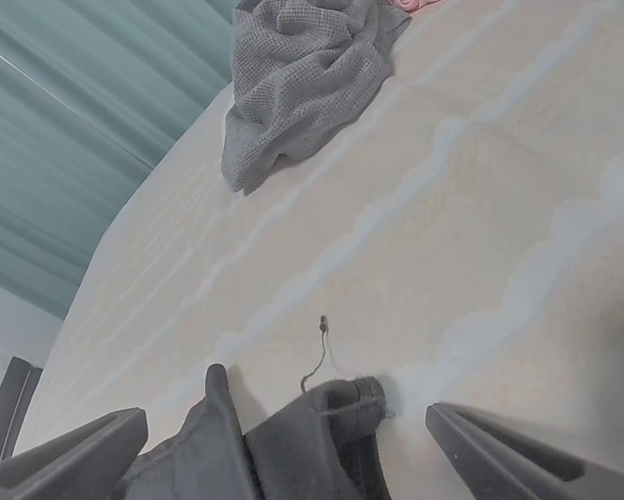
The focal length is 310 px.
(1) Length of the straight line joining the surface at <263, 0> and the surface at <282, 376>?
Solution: approximately 288 millimetres
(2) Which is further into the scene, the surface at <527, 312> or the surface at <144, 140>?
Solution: the surface at <144, 140>
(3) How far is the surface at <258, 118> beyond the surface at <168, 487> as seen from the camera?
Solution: approximately 109 millimetres
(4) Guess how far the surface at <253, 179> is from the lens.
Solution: approximately 266 millimetres
